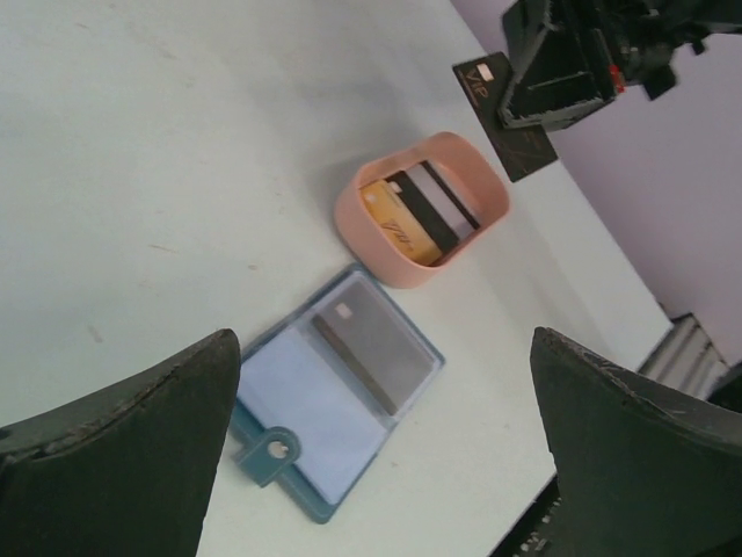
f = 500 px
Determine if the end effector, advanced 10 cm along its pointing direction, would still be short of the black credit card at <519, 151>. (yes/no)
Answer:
yes
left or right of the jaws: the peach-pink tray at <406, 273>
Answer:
right
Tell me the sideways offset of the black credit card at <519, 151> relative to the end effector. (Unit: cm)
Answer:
right by 8.8 cm
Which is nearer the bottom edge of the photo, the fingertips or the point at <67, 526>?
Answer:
the point at <67, 526>
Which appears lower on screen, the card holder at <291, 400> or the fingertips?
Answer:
the card holder at <291, 400>
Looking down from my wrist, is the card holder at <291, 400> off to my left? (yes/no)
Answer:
yes
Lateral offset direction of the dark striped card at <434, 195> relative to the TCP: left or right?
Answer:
right
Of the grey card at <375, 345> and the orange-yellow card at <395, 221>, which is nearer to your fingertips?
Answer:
the grey card
